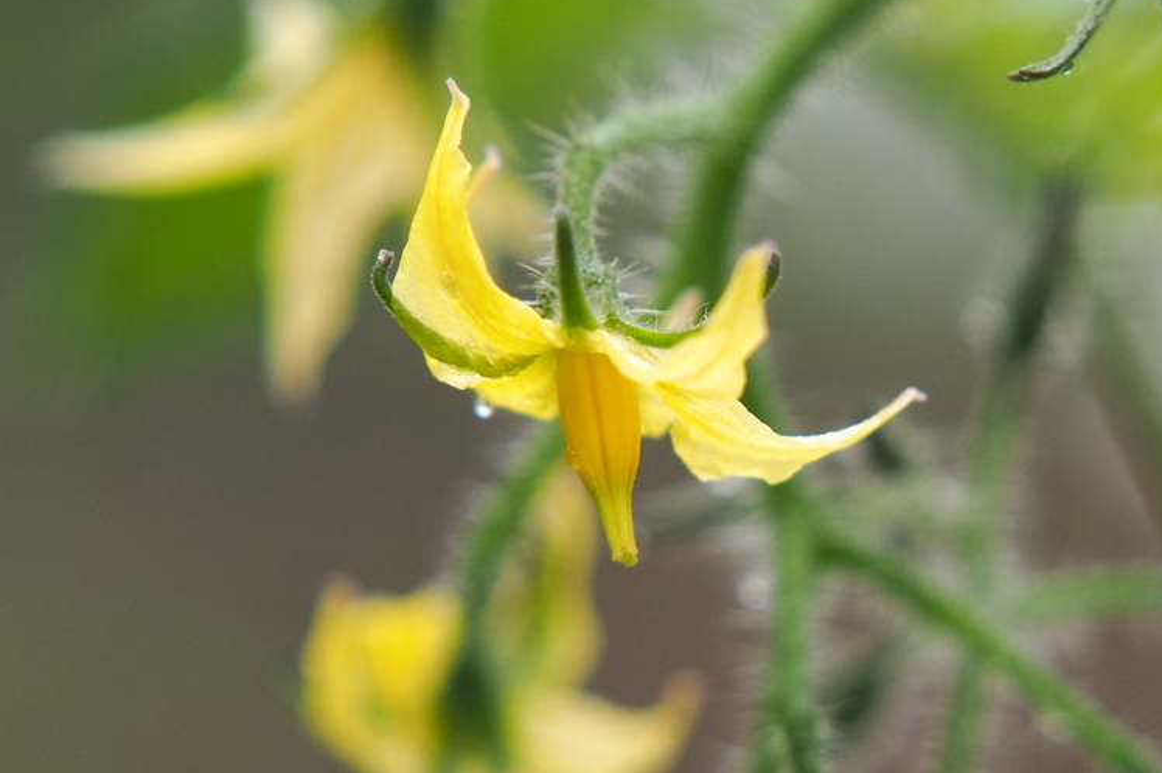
Input: i need the depth for the yellow flower at (595, 359)
Output: 8.3 centimeters or so.
Input: how far away is the yellow flower at (595, 359) from the yellow stamen cone at (603, 441)
Output: Approximately 0.3 centimeters.
